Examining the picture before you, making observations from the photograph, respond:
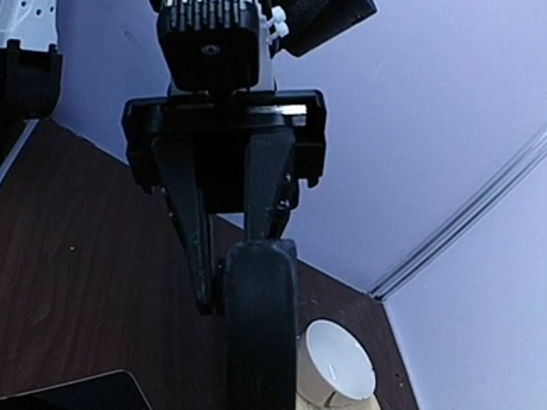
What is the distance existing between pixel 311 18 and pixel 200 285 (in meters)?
0.162

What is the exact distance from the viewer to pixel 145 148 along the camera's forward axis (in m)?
0.223

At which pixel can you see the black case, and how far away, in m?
[263, 371], 0.073 m

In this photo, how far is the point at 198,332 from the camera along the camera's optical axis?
0.521m

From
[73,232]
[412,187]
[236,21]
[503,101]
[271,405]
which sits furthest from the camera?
[412,187]

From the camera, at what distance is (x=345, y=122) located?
28.60 inches

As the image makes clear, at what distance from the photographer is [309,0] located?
249mm

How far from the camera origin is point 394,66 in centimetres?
68.0

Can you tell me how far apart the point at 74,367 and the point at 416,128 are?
619 mm

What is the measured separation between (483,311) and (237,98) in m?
0.692

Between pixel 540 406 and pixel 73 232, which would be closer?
pixel 73 232

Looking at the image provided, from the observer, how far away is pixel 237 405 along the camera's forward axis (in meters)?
0.073

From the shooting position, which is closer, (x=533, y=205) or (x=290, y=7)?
(x=290, y=7)

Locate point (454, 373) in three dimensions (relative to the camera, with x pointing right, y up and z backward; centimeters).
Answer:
(30.8, -28.8, -73.6)

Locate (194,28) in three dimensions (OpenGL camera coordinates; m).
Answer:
(-0.027, 0.060, -0.152)

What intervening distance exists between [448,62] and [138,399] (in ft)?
2.082

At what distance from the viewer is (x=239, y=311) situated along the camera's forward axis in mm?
73

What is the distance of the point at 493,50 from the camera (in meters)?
0.683
